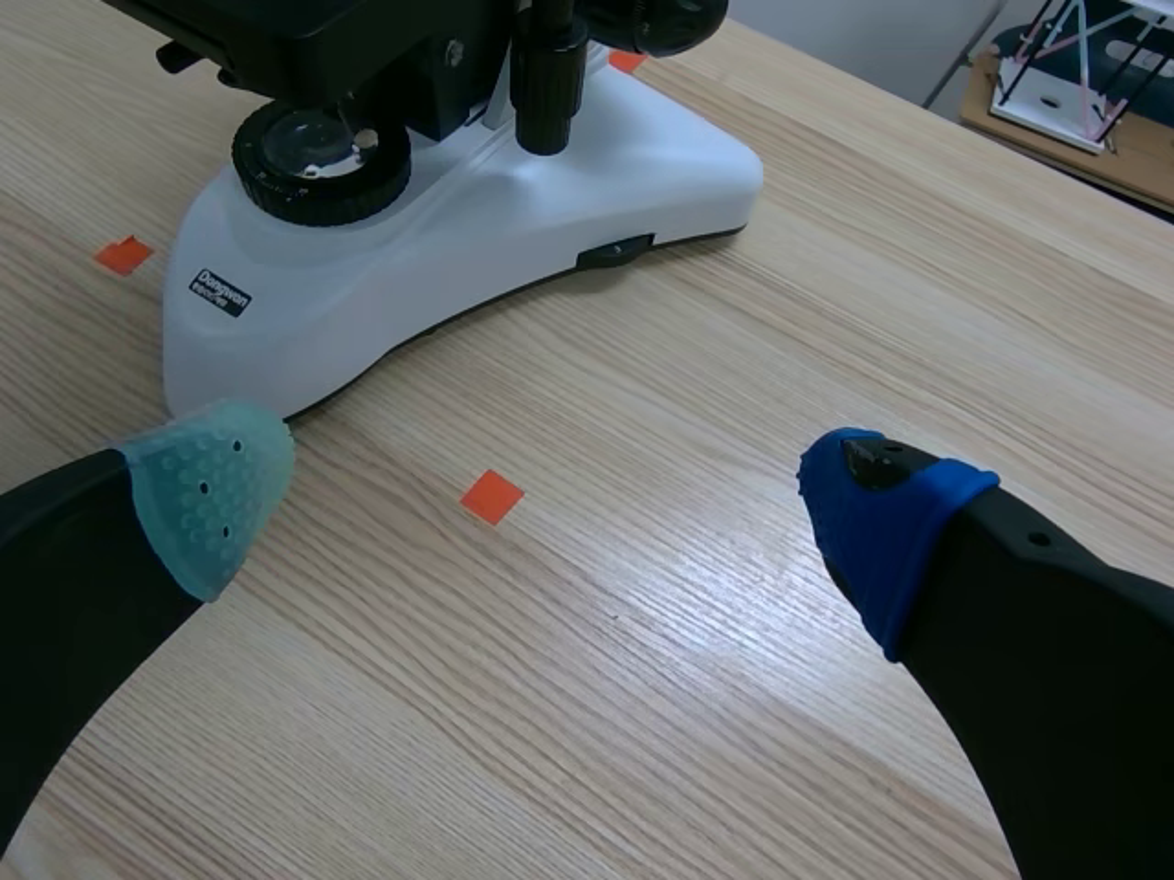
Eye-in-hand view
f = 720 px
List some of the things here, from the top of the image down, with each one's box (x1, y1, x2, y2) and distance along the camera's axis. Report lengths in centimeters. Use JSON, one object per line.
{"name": "white microscope", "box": [106, 0, 763, 416], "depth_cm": 27.5}
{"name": "orange tape square", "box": [609, 50, 646, 73], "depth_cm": 44.8}
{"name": "orange tape square", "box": [95, 236, 154, 277], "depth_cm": 33.6}
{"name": "orange tape square", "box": [460, 469, 525, 526], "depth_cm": 30.1}

